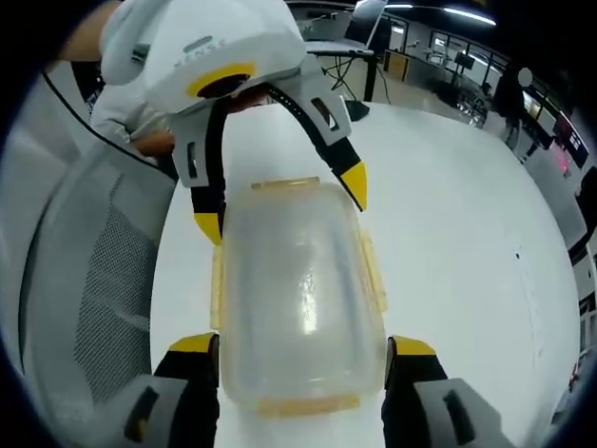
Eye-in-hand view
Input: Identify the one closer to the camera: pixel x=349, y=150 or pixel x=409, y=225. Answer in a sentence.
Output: Looking at pixel x=349, y=150 and pixel x=409, y=225, the camera sits closer to pixel x=349, y=150.
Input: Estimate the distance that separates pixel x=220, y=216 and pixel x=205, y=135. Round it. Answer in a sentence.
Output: A string stretched from pixel x=220, y=216 to pixel x=205, y=135 would measure 7 centimeters.
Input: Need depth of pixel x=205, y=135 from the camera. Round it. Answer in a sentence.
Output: The image puts pixel x=205, y=135 at a depth of 12 centimeters.
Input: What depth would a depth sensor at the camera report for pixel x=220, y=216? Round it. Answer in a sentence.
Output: Looking through the camera, pixel x=220, y=216 is about 16 centimeters away.
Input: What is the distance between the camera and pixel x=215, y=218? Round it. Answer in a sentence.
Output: Pixel x=215, y=218 is at a depth of 15 centimeters.
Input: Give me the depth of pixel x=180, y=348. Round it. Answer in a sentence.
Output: In this image, the depth of pixel x=180, y=348 is roughly 7 centimeters.
